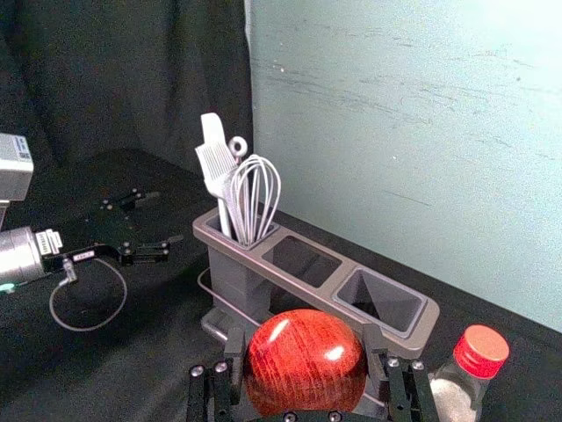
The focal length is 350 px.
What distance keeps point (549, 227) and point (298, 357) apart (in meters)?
0.744

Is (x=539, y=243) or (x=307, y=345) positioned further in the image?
(x=539, y=243)

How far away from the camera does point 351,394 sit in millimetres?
145

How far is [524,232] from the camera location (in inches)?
27.69

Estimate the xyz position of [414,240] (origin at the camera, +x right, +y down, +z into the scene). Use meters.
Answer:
(0.333, 0.071, 0.856)

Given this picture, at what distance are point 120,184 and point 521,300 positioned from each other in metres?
0.916

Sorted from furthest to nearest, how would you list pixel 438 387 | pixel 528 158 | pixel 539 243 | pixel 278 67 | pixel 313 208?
pixel 313 208 > pixel 278 67 > pixel 539 243 > pixel 528 158 > pixel 438 387

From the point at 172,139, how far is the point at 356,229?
0.542 metres

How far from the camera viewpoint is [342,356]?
0.144 metres

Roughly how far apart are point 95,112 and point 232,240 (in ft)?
2.038

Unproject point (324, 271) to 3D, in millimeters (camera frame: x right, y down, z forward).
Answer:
(40, 54, 317)

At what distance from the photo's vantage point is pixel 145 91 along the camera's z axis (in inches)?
31.70

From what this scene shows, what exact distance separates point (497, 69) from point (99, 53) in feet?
2.526

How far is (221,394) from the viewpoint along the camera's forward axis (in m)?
0.126

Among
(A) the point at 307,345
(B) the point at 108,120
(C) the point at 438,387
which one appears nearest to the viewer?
(A) the point at 307,345

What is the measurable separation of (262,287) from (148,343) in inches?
6.48

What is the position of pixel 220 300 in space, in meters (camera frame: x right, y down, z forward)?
(-0.065, 0.096, 0.374)

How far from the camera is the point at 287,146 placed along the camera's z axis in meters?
0.946

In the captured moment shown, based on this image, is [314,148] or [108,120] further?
[314,148]

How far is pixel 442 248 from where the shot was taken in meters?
0.825

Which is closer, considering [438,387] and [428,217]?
[438,387]

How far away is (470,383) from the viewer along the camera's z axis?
25.2cm

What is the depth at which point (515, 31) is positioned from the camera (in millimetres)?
571
